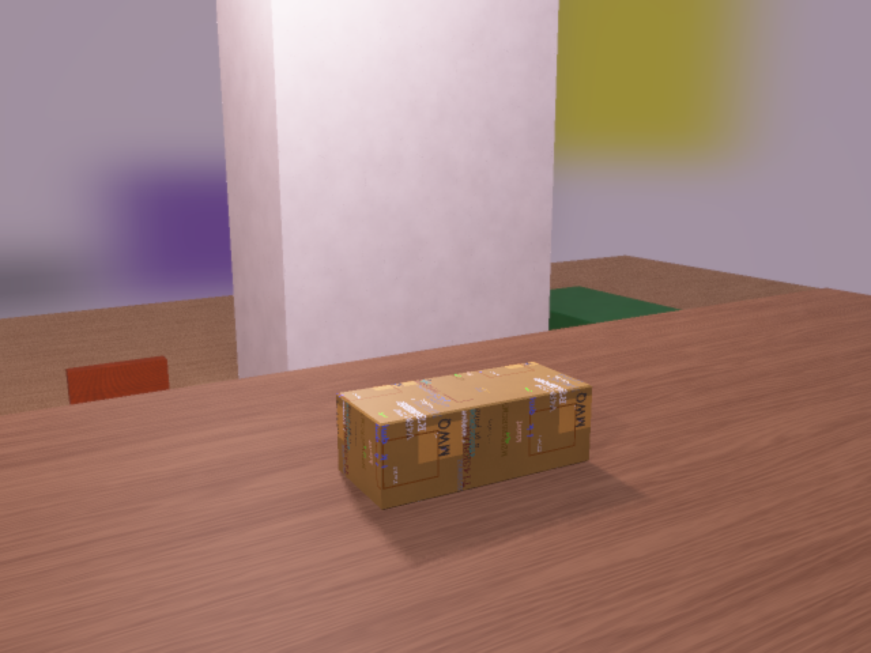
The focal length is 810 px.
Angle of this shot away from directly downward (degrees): 77°
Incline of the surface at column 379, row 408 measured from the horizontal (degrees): 0°
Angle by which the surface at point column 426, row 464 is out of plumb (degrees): 0°
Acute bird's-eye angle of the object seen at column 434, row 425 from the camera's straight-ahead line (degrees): 61°
